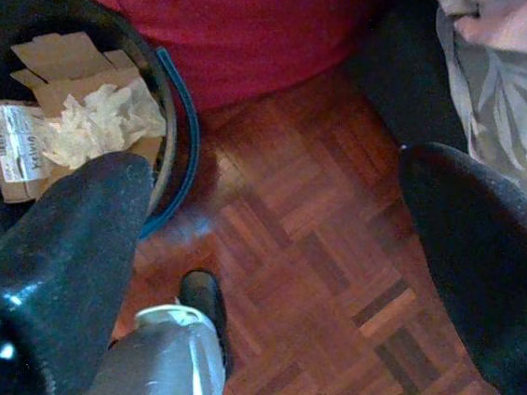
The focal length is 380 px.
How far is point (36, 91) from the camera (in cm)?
46.9
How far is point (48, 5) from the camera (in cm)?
38.1
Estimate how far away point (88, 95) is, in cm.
46.0
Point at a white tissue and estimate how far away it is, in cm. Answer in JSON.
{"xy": [114, 118], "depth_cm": 46.4}
